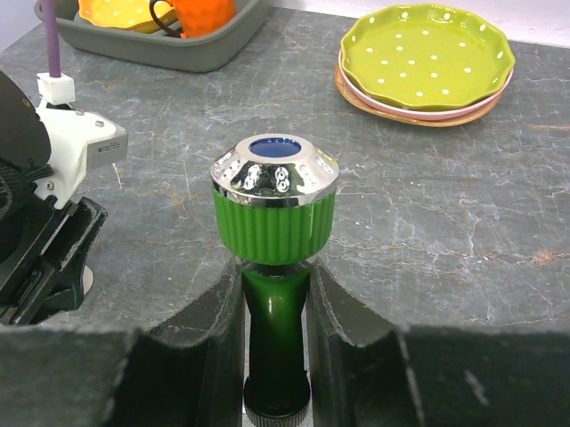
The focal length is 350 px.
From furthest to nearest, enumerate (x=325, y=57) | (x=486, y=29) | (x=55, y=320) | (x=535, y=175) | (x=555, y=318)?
1. (x=325, y=57)
2. (x=486, y=29)
3. (x=535, y=175)
4. (x=55, y=320)
5. (x=555, y=318)

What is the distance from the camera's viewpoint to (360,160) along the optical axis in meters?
0.390

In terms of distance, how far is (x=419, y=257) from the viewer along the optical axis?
322 millimetres

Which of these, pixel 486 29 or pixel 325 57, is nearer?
pixel 486 29

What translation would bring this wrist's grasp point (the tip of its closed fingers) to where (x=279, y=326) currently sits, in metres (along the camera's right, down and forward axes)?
(0.001, 0.016, -0.035)

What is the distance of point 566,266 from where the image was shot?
0.305 m

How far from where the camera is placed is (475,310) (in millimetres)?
292

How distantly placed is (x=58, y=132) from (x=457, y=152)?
14.83 inches

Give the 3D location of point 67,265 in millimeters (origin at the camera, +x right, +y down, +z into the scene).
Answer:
(-159, 38, 254)

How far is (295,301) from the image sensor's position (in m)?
0.115

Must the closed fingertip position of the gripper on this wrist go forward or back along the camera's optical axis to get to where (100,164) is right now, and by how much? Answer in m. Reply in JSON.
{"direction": "forward", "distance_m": 0.101}

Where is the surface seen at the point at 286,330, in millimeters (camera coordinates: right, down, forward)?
(1, 38, 115)

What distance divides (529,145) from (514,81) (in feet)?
0.363

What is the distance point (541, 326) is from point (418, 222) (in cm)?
12.9

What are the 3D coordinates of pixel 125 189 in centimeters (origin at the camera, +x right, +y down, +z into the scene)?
(-18.3, -2.9, 40.0)

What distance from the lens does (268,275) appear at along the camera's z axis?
111mm

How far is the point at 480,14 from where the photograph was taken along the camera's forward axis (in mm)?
498

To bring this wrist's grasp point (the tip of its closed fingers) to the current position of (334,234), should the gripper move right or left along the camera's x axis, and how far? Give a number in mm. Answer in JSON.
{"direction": "right", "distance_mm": 52}

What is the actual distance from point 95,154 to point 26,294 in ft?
0.353

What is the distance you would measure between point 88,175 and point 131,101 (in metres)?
0.132

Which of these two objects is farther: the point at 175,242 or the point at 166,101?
the point at 166,101

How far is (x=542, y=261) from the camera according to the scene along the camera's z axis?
1.017 feet

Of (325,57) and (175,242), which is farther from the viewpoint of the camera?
(325,57)

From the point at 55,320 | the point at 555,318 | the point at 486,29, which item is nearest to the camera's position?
the point at 555,318

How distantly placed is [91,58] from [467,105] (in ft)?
1.819

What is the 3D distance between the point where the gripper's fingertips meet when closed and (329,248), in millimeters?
193

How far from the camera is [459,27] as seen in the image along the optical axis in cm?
44.2
